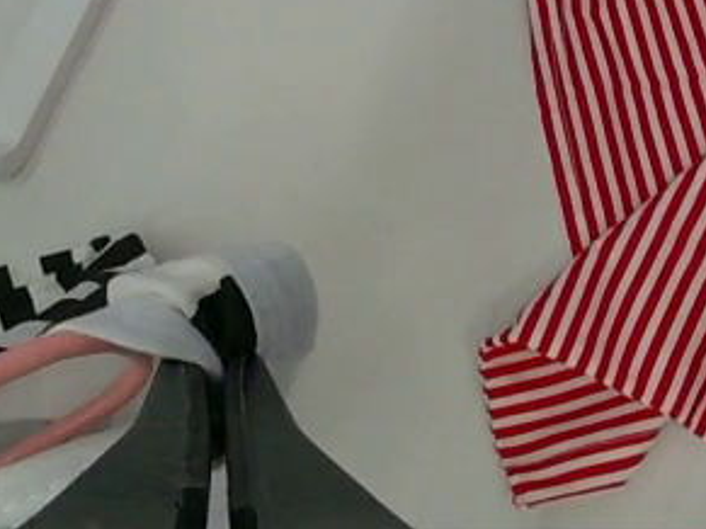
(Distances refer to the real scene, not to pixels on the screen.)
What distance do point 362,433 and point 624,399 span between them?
0.119m

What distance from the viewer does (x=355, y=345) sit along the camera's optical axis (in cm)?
46.8

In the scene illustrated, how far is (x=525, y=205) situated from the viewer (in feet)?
1.588

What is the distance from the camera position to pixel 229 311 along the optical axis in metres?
0.144

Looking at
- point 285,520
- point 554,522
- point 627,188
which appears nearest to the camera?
point 285,520

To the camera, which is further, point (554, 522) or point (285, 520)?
point (554, 522)

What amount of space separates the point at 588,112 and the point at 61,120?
10.89 inches

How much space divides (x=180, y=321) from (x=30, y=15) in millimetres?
421

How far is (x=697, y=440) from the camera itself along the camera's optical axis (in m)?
0.450

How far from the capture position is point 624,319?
0.451m

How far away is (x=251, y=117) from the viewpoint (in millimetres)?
503

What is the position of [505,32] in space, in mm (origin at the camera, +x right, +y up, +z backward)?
(79, 121, -509)

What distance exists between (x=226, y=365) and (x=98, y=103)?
40.6cm

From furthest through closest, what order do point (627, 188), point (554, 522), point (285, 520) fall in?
1. point (627, 188)
2. point (554, 522)
3. point (285, 520)

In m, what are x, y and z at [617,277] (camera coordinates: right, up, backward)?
(0.120, -0.006, -0.457)

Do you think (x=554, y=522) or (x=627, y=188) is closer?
(x=554, y=522)

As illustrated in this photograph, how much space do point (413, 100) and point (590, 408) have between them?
0.177 meters

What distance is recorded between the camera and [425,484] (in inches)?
17.71

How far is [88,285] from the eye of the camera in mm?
474

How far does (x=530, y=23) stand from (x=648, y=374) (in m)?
0.192

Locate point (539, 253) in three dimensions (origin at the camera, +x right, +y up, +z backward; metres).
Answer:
(0.089, 0.005, -0.477)

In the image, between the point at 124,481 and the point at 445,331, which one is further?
the point at 445,331

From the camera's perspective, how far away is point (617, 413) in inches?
17.43
